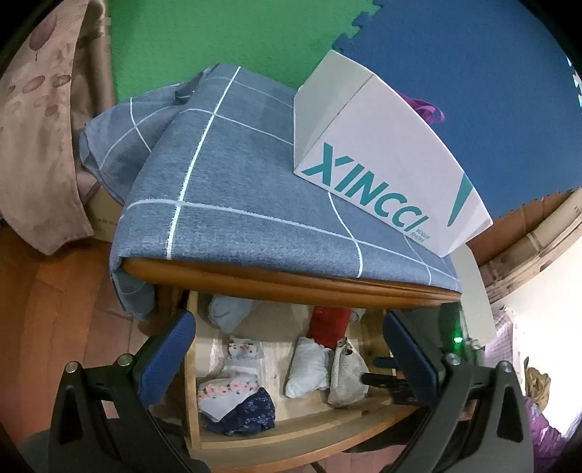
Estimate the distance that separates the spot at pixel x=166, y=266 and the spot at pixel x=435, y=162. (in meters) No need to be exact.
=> Approximately 0.23 meters.
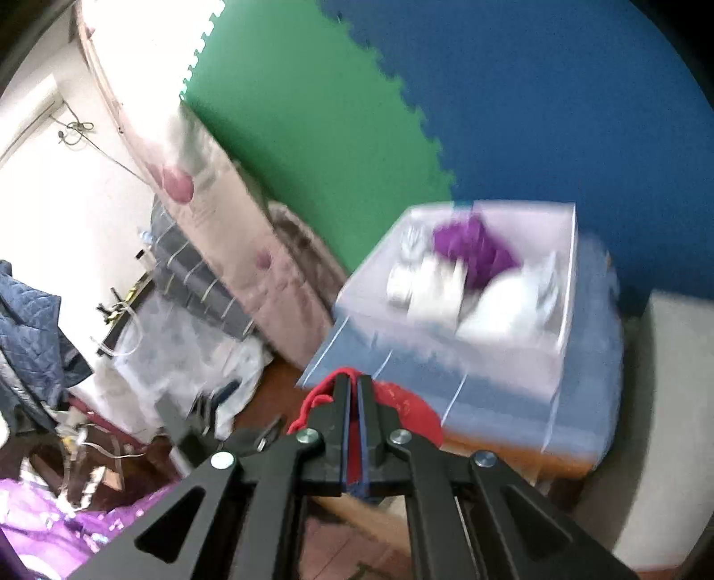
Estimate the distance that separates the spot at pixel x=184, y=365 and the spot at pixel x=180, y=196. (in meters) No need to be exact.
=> Approximately 0.81 meters.
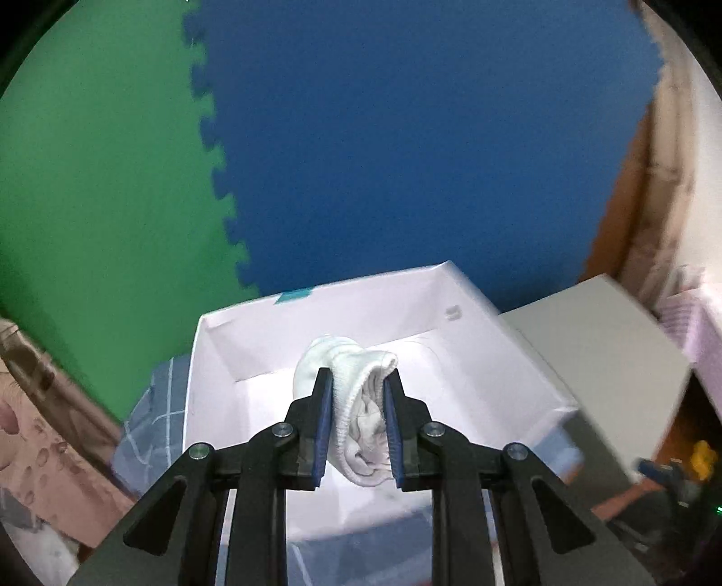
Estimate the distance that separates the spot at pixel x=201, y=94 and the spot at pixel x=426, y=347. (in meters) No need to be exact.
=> Approximately 0.43 meters.
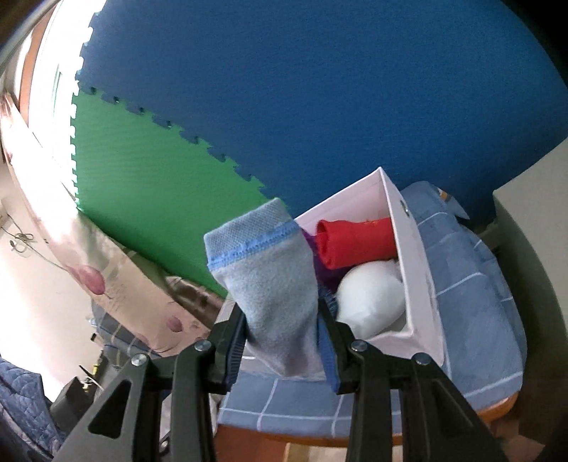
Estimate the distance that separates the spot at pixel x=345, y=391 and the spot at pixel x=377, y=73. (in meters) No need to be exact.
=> Approximately 0.40 meters.
